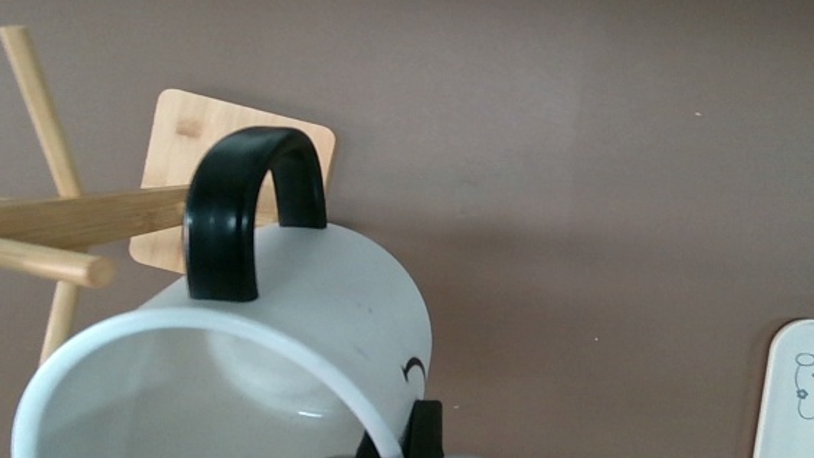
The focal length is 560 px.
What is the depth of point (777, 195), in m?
0.495
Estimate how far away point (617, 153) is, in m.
0.493
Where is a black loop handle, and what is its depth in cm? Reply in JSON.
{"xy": [249, 208], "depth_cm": 12.3}
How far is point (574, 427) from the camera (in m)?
0.519
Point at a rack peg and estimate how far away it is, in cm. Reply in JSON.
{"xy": [66, 262], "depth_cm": 17.5}
